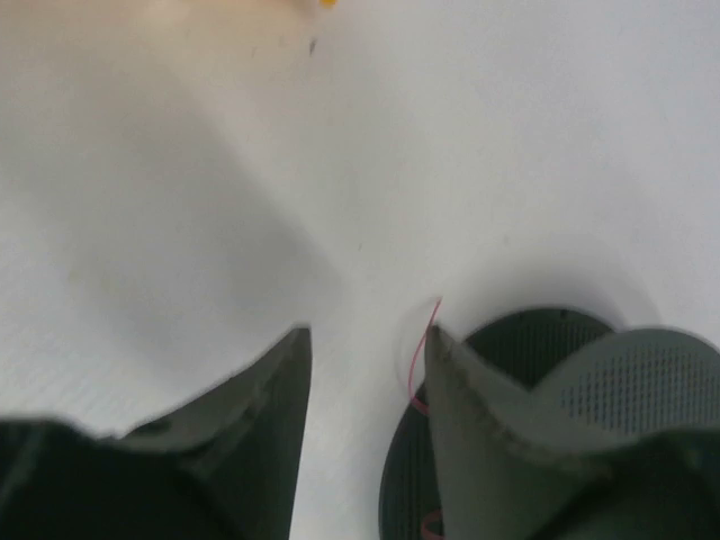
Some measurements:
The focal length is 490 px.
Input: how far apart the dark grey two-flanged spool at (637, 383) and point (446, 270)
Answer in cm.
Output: ~9.8 cm
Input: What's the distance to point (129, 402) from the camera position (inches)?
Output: ~7.5 in
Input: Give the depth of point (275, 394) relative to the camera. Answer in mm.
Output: ~91 mm
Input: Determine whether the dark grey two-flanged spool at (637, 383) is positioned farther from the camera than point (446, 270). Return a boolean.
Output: False
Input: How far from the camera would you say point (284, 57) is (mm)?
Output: ~201 mm
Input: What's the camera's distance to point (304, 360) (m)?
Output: ~0.125 m
